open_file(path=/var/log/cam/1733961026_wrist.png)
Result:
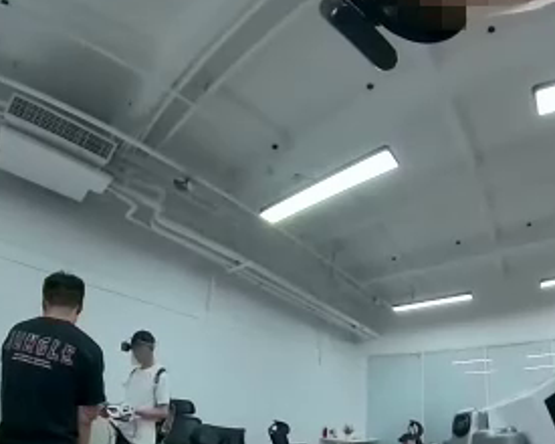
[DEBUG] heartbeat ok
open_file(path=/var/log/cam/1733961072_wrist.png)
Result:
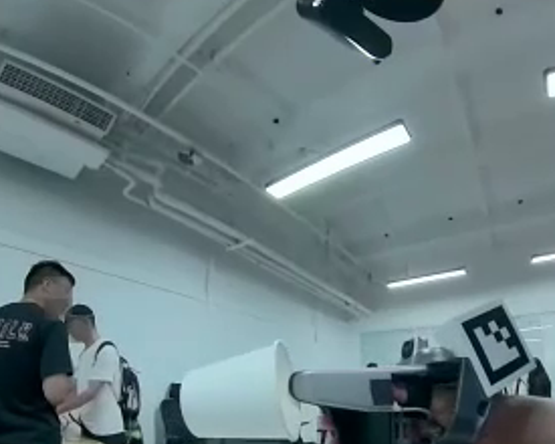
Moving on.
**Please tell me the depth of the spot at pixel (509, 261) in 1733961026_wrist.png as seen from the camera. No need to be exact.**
16 feet.

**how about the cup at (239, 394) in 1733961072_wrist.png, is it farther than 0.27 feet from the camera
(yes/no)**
Yes.

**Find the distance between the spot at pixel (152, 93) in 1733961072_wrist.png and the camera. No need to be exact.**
8 feet.

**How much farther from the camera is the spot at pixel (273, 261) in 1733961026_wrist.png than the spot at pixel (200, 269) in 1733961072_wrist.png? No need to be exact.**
3 feet.

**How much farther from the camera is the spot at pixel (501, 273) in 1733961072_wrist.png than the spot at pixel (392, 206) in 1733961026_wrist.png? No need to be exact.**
3 feet.

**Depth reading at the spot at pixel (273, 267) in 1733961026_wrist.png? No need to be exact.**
14 feet.

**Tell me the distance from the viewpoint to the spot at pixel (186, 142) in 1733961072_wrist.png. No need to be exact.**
8 feet.

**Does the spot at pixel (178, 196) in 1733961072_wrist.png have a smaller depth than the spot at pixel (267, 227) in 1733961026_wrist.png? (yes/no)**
Yes.

